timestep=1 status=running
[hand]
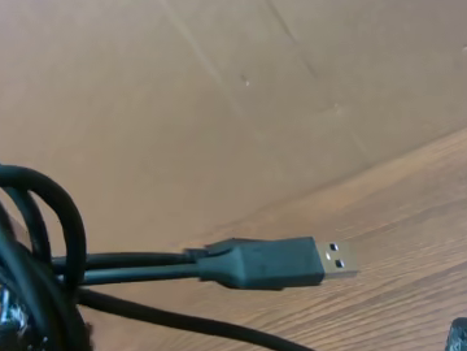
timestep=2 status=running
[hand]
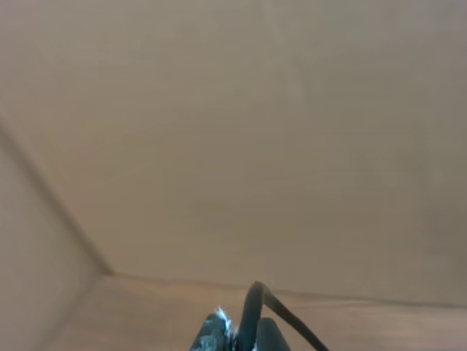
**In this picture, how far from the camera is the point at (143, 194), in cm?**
Along the camera's viewing axis, the point at (143, 194) is 84cm out.

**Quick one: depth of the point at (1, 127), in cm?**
Along the camera's viewing axis, the point at (1, 127) is 91cm out.

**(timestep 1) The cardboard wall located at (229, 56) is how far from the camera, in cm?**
Along the camera's viewing axis, the cardboard wall located at (229, 56) is 65cm out.

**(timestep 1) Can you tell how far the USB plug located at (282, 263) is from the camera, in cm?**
From the look of it, the USB plug located at (282, 263) is 12cm from the camera.

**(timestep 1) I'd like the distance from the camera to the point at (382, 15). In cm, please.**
From where the picture was taken, the point at (382, 15) is about 55cm away.

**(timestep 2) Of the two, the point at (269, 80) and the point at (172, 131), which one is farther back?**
Checking the point at (269, 80) against the point at (172, 131), the farther from the camera turns out to be the point at (172, 131).

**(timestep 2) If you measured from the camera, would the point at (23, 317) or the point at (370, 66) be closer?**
Between the point at (23, 317) and the point at (370, 66), the lens is nearest to the point at (370, 66).

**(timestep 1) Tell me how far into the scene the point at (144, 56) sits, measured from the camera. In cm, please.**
Along the camera's viewing axis, the point at (144, 56) is 69cm out.

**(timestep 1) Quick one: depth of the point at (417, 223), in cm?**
The photo places the point at (417, 223) at a depth of 51cm.

